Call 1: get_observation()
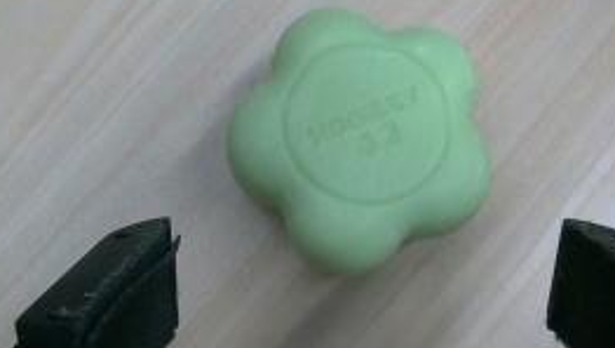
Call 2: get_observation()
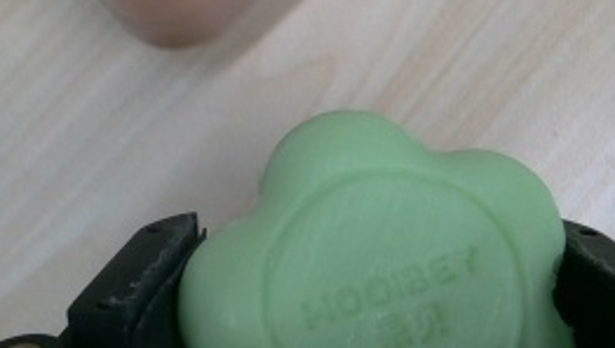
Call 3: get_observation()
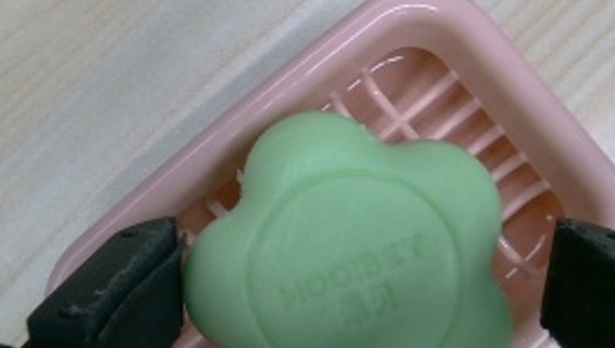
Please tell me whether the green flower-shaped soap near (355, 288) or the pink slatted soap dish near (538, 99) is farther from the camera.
the pink slatted soap dish
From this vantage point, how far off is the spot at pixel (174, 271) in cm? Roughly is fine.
9 cm
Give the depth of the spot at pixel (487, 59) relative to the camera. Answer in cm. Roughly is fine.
12 cm
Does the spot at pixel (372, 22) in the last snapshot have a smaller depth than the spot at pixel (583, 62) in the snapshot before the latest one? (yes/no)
yes
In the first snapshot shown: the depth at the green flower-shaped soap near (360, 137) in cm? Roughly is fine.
12 cm
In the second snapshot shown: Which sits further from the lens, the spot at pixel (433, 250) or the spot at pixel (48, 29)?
the spot at pixel (48, 29)
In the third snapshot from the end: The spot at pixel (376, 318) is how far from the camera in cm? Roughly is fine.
14 cm
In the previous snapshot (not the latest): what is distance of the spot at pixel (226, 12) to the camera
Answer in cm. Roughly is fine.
15 cm
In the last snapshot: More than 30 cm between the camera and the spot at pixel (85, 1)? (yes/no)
no
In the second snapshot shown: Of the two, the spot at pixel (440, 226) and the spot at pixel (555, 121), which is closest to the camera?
the spot at pixel (440, 226)
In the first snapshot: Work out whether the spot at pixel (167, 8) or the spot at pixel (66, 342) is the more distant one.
the spot at pixel (167, 8)
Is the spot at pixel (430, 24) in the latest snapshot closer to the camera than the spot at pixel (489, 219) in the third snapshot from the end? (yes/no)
yes
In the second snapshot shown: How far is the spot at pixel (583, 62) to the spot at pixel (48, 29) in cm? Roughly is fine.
16 cm
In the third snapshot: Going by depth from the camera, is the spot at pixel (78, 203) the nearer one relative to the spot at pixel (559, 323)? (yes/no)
no
